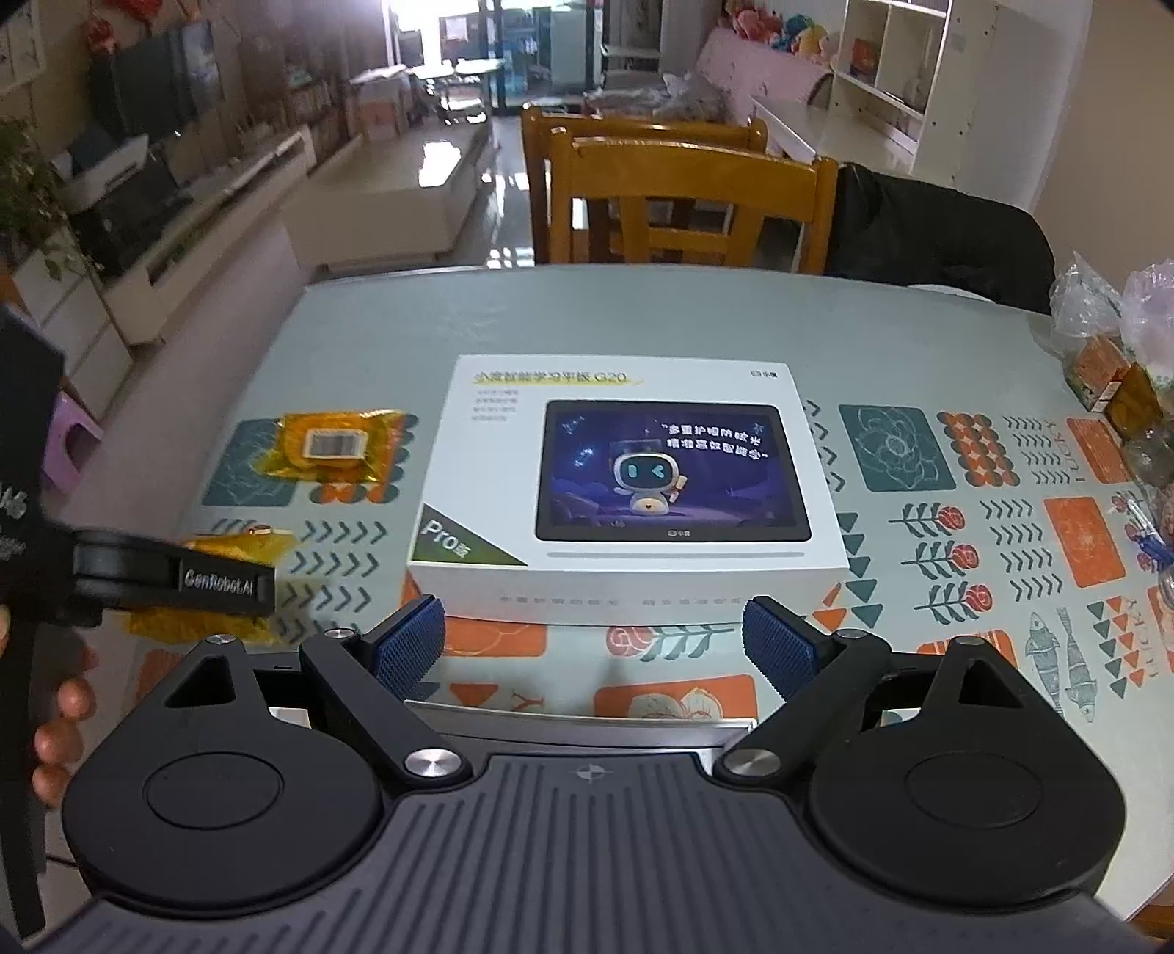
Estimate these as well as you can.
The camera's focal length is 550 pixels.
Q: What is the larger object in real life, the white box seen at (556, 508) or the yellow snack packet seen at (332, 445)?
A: the white box
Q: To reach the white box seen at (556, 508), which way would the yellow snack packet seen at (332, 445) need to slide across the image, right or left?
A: right
